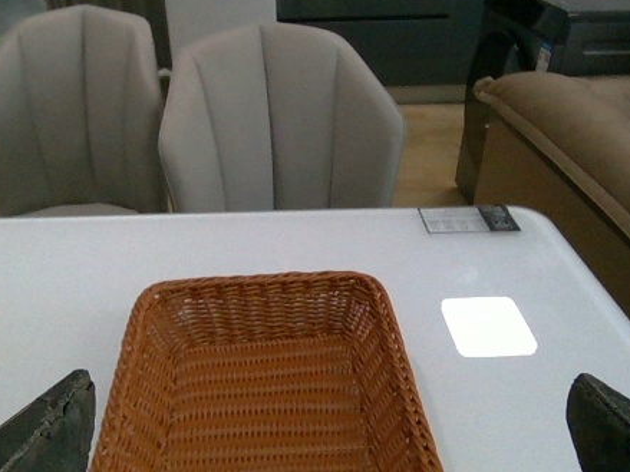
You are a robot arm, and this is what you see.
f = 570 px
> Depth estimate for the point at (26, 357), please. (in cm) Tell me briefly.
The point at (26, 357) has a depth from the camera of 57.0 cm.
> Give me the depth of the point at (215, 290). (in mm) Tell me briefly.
The camera sees the point at (215, 290) at a depth of 569 mm.
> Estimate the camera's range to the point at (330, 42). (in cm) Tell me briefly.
From where the picture was taken, the point at (330, 42) is about 107.7 cm away.
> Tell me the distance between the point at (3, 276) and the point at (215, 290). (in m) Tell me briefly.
As the crow flies, the point at (3, 276) to the point at (215, 290) is 0.316 m.
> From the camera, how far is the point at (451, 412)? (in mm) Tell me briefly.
Along the camera's viewing axis, the point at (451, 412) is 523 mm out.
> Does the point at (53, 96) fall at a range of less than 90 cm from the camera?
nope
